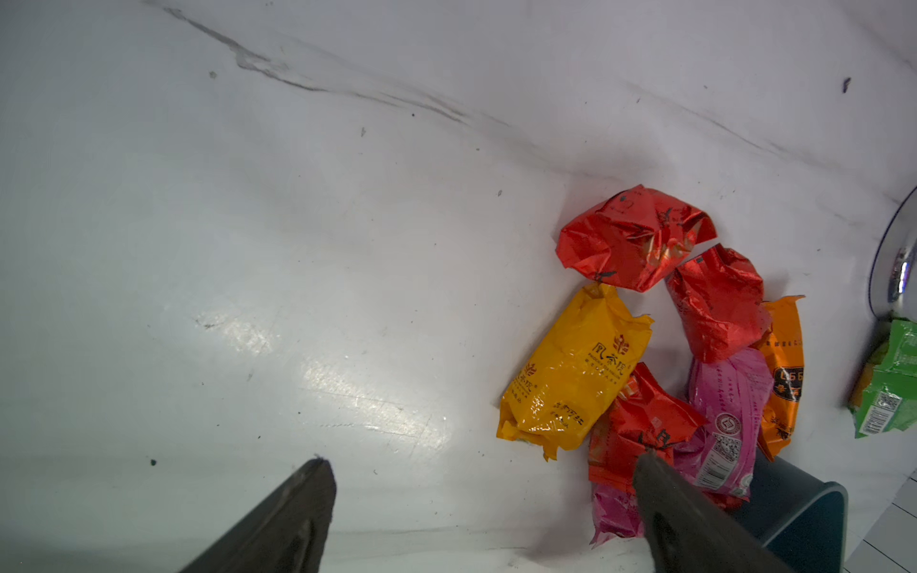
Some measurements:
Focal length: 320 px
Input: If I flick the pink sachet near (730, 387) sideways toward whichever left-or-right border of the image is closest, does it go right or left?
a) right
b) left
Output: a
Input: Suppose the planner mirrors the frame horizontally. Which side, right or left, holds the red sachet near (625, 243)?
a) left
b) right
Output: a
Input: If a hook dragged the pink sachet near (730, 387) horizontally until it lined up with the picture's centre, would it move left or right?
a) right
b) left
Output: b
Input: Suppose the red sachet near (625, 243) gets bumped leftward in the photo. Does that move it toward the centre?
a) yes
b) no
Output: a
